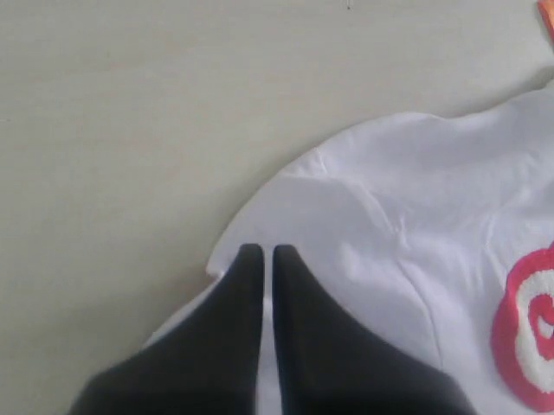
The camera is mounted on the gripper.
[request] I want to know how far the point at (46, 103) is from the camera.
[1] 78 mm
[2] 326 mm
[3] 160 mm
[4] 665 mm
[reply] 3
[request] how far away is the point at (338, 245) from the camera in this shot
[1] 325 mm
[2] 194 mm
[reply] 2
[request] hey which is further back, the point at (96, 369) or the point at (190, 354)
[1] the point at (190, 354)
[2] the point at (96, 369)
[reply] 2
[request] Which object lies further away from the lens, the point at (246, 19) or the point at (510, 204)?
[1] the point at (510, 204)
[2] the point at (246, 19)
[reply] 1
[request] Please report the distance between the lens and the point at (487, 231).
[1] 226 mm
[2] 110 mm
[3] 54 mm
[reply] 1
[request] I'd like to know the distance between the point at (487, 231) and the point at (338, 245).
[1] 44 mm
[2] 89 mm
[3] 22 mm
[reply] 2
